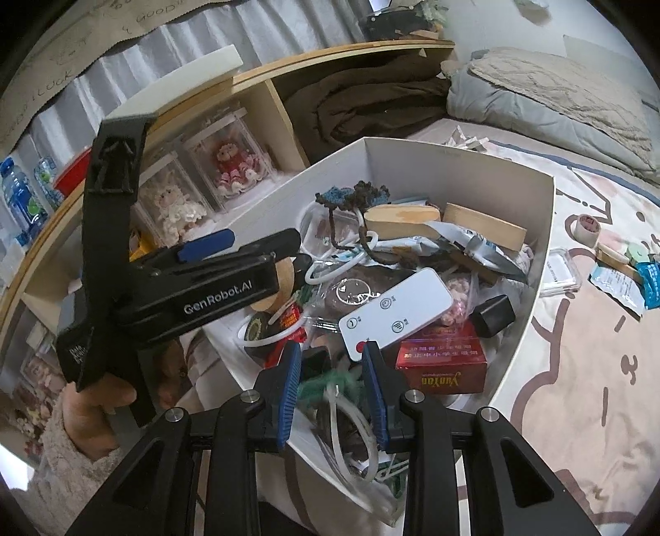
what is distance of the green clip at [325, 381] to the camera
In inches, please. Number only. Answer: 6.5
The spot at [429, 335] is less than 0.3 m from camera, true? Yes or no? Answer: yes
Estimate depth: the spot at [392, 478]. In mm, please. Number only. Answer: 133
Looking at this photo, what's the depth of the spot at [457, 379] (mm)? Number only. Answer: 126
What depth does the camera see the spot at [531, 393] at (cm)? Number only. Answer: 15.4
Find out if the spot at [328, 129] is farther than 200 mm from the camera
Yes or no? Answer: yes
